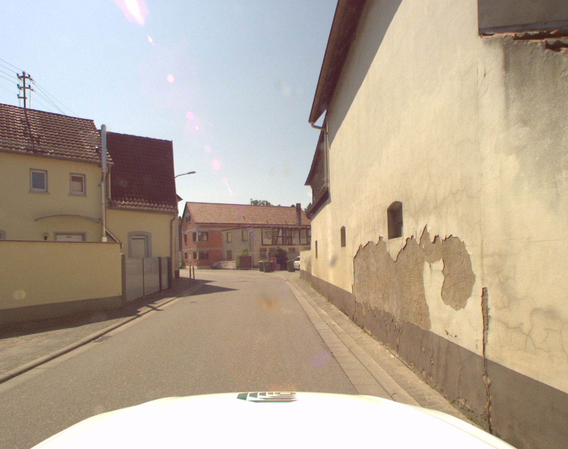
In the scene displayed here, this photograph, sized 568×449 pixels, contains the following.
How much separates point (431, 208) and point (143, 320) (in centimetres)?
779

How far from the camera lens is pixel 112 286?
11.0m

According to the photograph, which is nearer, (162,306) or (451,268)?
(451,268)

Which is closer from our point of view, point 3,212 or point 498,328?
point 498,328

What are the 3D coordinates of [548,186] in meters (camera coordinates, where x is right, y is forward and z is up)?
(1.58, 2.31, 0.21)

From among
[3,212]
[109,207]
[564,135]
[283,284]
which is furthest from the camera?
[283,284]

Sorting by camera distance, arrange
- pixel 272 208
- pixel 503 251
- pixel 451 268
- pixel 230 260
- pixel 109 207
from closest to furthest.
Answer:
pixel 503 251, pixel 451 268, pixel 109 207, pixel 230 260, pixel 272 208

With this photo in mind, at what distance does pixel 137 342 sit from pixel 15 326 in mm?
3959

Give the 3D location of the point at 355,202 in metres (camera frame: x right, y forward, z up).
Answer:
(1.41, 7.42, 0.42)

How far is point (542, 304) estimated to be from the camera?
2.35 m

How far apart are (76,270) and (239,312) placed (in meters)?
4.86

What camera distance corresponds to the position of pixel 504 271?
270cm

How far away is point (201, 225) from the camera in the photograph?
2151 inches

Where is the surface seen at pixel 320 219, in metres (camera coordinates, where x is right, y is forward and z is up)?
(1.25, 13.07, 0.15)

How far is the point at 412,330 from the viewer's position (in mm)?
4407

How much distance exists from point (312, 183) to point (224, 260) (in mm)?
29012

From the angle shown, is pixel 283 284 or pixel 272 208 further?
pixel 272 208

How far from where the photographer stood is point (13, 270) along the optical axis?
865cm

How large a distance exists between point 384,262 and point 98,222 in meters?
14.3

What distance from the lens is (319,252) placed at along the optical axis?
1354cm

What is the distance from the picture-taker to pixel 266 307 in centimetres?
1038

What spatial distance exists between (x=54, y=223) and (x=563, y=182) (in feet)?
55.7

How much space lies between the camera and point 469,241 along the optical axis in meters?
3.15
